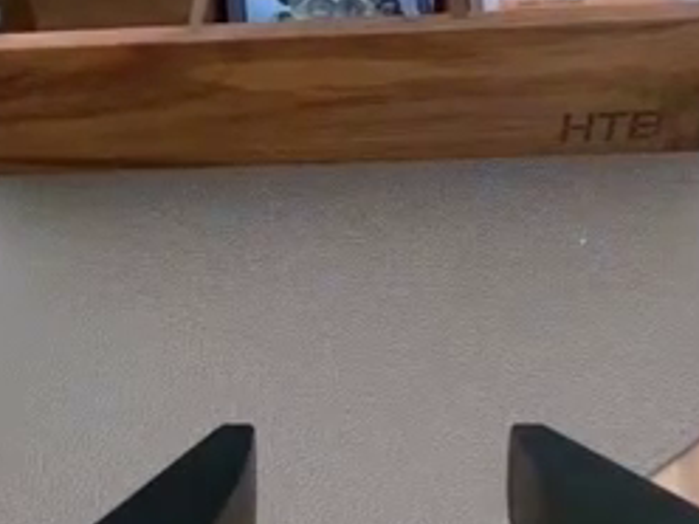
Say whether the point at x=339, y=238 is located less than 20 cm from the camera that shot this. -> no
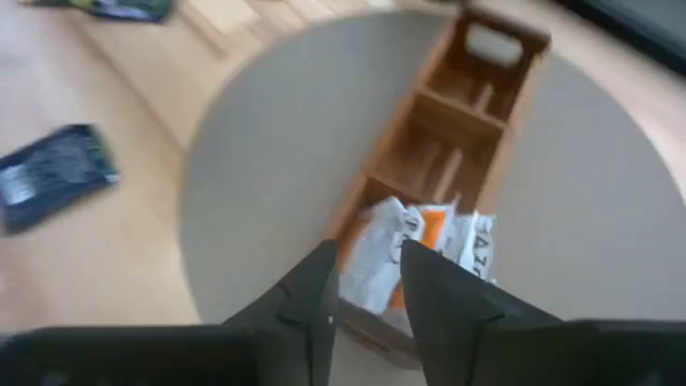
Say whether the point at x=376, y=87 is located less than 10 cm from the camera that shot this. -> no
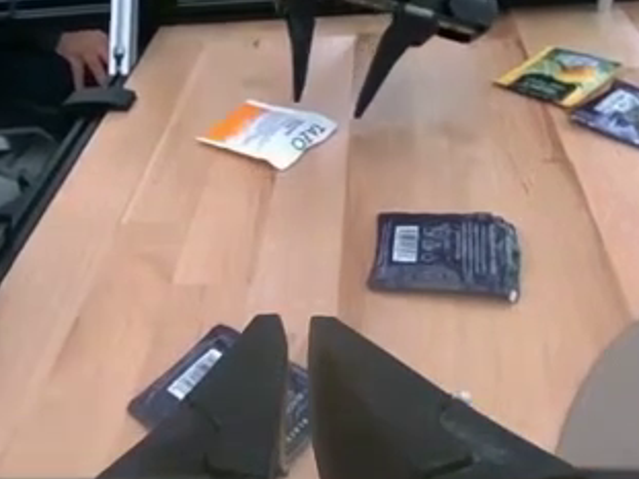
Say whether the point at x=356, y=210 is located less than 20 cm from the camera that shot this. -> no
